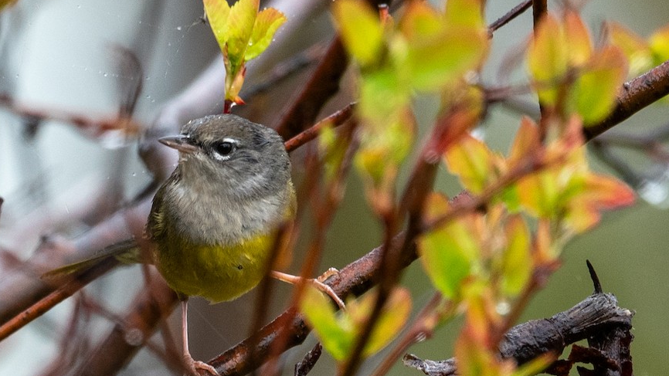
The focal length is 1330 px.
### What's the range from the camera to the bird? In mm, please. No need to be exact.
415 mm

